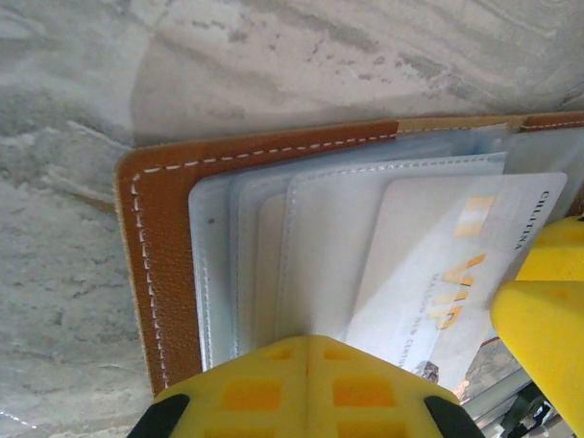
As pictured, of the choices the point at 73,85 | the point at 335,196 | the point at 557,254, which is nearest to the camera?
the point at 73,85

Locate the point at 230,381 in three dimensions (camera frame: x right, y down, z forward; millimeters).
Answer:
(-11, 30, 69)

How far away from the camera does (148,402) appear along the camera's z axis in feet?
0.307

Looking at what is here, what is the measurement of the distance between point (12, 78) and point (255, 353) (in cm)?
6.3

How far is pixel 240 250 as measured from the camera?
0.239 ft

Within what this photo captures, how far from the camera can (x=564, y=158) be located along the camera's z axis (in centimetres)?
11.4

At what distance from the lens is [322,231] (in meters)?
0.078

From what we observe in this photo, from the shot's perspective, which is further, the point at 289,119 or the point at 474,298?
the point at 474,298

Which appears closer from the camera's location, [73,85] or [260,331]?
[73,85]

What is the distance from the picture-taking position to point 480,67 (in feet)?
0.292

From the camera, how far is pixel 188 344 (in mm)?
83

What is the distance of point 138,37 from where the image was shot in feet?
0.175

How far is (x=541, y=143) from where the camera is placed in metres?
0.105

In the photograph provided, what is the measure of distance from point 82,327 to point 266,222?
0.041 m

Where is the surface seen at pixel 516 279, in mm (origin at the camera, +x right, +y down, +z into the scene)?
(72, 19, 118)

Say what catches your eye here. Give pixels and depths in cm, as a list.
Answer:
- pale card (450, 273): 10.3 cm

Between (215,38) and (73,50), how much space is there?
0.020 m

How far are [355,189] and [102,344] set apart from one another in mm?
61
